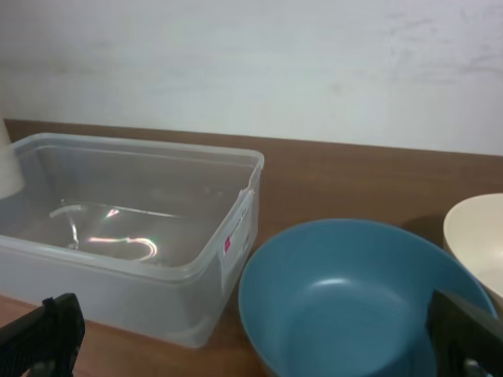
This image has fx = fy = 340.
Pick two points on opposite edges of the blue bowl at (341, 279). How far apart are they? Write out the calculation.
Physical span ~ 16.5 cm
Opposite edges: (239, 297), (487, 297)
Span in pixels = 487 - 239 = 248 px
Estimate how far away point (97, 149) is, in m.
0.417
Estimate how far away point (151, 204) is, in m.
0.438
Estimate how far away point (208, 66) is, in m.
0.615
